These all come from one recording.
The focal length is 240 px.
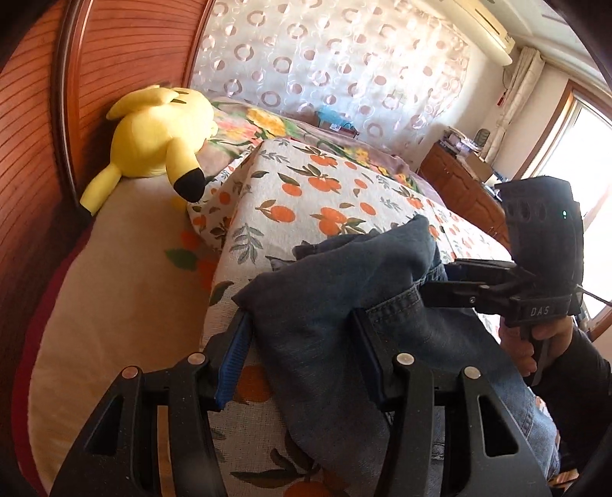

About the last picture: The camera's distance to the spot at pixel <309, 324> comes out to 0.11m.
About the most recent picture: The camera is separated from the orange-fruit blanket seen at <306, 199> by 0.22m.
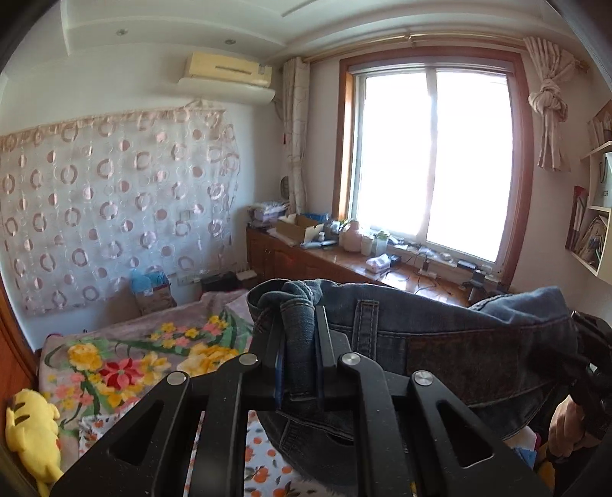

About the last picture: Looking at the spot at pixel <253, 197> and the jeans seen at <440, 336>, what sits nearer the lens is the jeans seen at <440, 336>.
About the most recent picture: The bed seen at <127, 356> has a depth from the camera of 0.83m.
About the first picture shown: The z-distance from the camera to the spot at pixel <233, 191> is 0.32m.
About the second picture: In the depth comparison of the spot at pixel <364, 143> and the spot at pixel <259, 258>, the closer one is the spot at pixel <364, 143>.
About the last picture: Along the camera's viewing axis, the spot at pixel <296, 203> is 2.07m out.
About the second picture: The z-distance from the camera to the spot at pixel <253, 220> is 2.18m.
